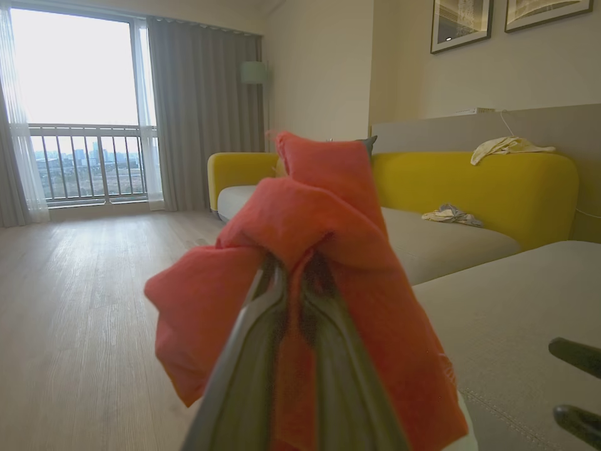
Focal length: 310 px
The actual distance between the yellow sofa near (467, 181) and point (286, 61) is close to 270.7 centimetres.
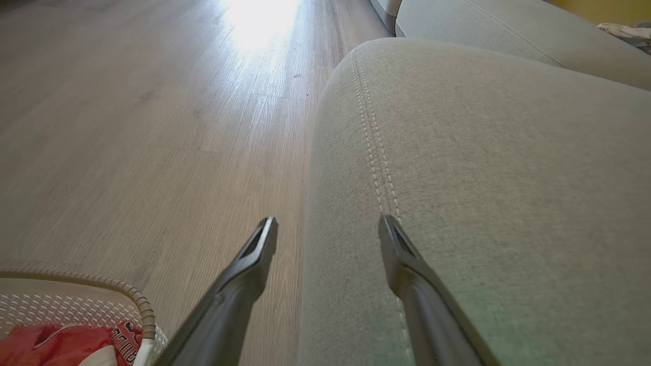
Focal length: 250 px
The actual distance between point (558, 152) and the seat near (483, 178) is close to 6.2 centimetres.
